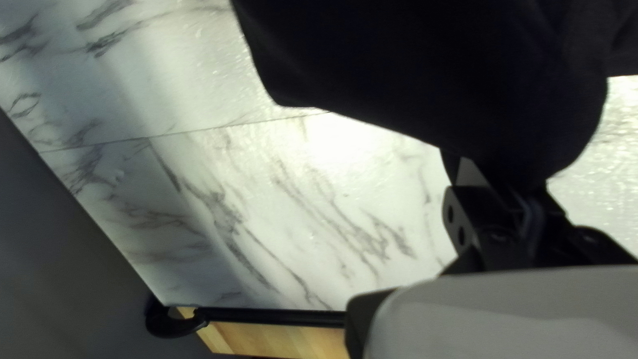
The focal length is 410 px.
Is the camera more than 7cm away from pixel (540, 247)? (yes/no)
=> yes
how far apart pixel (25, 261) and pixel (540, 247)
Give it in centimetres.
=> 56.0
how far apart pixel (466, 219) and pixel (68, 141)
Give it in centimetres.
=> 47.0
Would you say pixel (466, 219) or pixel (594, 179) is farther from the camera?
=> pixel (594, 179)
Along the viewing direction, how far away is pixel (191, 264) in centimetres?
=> 57.2
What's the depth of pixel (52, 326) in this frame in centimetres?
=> 51.3
